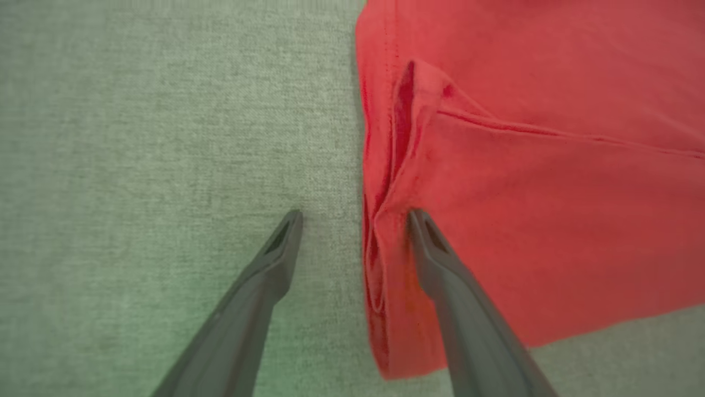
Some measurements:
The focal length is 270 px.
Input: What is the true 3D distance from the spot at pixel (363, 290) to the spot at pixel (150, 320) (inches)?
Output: 3.0 inches
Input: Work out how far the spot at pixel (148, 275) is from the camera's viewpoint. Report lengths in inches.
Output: 3.7 inches
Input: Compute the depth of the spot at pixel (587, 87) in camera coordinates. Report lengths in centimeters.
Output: 13.3 centimeters
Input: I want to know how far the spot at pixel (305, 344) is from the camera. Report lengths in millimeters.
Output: 98 millimeters
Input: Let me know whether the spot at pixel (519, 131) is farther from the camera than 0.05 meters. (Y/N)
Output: Y
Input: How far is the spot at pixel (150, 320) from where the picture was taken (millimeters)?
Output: 92 millimeters
